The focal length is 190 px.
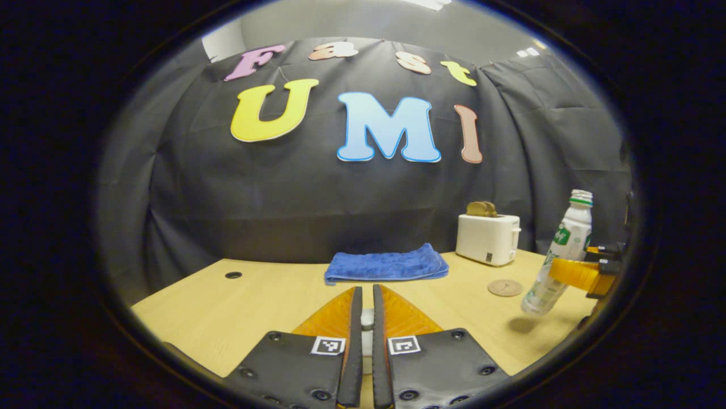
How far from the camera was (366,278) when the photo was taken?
462 mm

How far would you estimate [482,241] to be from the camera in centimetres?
49.9

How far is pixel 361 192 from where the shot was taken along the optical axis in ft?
1.931

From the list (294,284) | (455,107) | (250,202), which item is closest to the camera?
(294,284)

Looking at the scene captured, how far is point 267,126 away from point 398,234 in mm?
650

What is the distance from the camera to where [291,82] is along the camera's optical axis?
533 millimetres

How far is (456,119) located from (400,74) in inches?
14.03

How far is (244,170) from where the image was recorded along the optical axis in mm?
527

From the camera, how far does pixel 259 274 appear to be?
0.470m

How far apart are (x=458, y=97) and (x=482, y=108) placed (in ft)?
0.577

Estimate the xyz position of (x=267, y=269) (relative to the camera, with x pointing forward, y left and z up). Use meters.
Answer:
(0.522, 0.324, -0.226)

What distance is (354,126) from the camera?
0.574 metres

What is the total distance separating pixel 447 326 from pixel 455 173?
0.614 meters

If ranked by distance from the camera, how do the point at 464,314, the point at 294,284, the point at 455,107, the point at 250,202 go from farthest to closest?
1. the point at 455,107
2. the point at 250,202
3. the point at 294,284
4. the point at 464,314

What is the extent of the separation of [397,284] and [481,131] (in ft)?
2.830

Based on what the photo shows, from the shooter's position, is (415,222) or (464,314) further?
(415,222)

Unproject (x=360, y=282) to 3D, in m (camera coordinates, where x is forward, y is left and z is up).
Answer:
(0.456, 0.009, -0.221)

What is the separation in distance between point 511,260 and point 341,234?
0.591m

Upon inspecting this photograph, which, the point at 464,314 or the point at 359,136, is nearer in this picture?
the point at 464,314

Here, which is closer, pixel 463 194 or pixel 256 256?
pixel 256 256

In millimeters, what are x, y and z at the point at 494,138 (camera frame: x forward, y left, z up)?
(673, -663, 416)

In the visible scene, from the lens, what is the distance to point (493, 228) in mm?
449

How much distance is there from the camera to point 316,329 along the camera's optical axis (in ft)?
0.227
